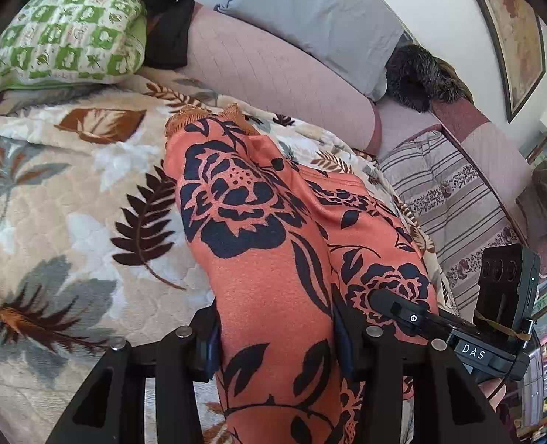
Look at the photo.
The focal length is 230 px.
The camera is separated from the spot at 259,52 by 409 mm.
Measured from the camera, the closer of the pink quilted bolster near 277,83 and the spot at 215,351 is the spot at 215,351.
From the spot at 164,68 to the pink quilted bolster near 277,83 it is 258 mm.
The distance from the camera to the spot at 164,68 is 329 mm.
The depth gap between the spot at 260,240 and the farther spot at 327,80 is 435 mm.
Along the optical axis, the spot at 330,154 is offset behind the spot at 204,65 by 210 mm.
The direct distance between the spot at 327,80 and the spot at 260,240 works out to 613 mm.
